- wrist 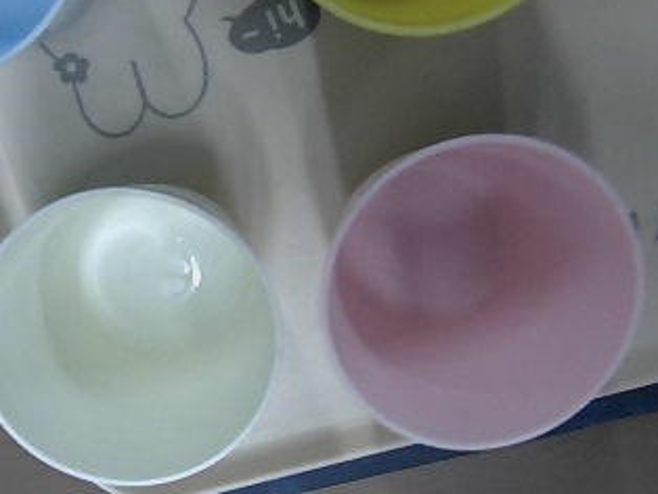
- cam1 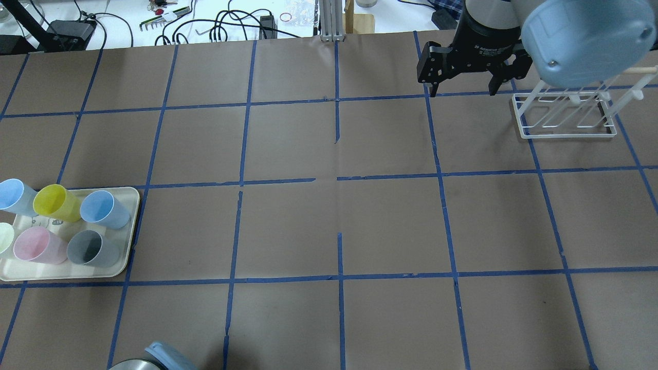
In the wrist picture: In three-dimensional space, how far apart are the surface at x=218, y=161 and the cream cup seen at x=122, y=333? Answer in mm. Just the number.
65
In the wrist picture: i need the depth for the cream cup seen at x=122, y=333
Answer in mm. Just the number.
315
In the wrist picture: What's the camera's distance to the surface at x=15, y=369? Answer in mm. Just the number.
277
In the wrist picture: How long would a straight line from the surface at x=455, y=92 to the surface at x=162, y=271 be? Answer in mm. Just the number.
108
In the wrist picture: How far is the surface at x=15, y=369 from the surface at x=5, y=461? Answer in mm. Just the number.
64
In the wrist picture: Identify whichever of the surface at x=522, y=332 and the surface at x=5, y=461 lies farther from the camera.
surface at x=5, y=461
